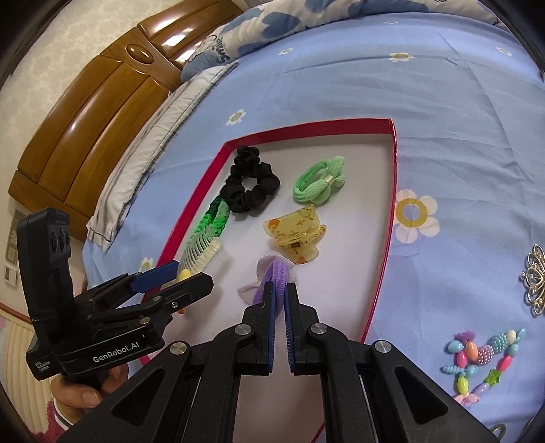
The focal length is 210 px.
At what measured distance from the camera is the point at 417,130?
0.501 ft

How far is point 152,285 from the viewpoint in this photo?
0.180m

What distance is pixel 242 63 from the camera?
549 millimetres

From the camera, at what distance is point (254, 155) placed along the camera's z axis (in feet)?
0.701

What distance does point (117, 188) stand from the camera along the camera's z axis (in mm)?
437

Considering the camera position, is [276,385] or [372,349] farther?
[276,385]

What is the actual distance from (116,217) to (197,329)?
439mm

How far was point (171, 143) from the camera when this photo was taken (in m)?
0.484

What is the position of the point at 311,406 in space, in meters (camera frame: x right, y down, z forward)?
(0.022, 0.111, 0.100)

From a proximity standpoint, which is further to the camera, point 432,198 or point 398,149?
point 398,149

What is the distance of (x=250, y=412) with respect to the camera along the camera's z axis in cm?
11.3

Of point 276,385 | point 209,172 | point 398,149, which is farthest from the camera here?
point 209,172

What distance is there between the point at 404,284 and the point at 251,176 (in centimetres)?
17.3

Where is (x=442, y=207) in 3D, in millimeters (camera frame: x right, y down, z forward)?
(122, -19, 118)

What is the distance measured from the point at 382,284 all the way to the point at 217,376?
112 mm

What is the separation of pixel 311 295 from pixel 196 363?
97 millimetres

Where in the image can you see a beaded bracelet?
(483, 357)

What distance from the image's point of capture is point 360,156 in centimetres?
17.2

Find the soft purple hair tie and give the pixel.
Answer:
[280,276]
